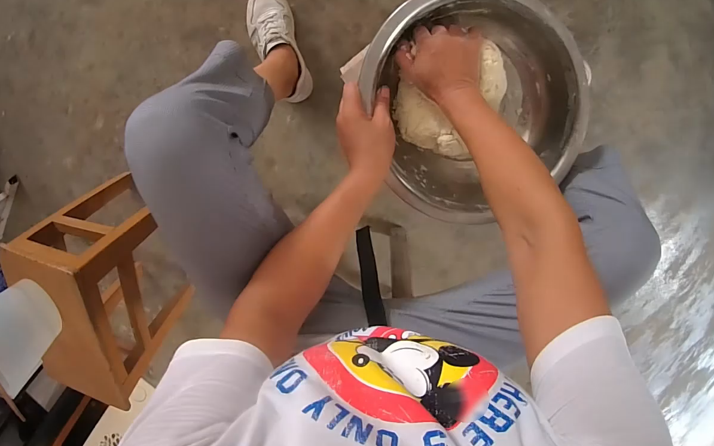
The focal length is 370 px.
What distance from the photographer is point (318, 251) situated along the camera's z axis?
398mm

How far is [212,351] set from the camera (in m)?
0.269

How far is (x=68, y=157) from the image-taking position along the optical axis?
2.565 feet

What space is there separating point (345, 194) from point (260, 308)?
158 mm

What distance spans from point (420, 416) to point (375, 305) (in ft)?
0.805

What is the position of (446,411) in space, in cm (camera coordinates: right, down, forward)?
(6.3, 13.6, 23.2)

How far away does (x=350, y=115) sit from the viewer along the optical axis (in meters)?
0.426

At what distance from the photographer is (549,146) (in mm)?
501

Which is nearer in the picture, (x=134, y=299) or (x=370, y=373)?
(x=370, y=373)

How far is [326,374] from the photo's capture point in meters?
0.246

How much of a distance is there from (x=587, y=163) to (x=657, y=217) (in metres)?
0.673

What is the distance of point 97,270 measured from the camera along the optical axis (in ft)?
1.518

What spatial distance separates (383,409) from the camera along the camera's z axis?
22.5 cm

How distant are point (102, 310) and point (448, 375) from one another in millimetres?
522

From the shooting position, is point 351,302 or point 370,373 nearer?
point 370,373

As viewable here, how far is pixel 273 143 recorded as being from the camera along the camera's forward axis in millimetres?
754

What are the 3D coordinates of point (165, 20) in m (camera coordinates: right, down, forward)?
(-0.426, -0.433, 0.637)

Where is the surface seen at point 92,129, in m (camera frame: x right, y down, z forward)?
(-0.689, -0.220, 0.751)

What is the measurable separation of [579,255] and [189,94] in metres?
0.390

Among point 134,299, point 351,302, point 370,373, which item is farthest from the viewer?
point 134,299

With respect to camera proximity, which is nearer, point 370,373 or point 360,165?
point 370,373

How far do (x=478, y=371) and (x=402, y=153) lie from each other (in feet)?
1.176

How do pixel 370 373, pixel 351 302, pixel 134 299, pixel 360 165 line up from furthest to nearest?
pixel 134 299 > pixel 351 302 > pixel 360 165 > pixel 370 373
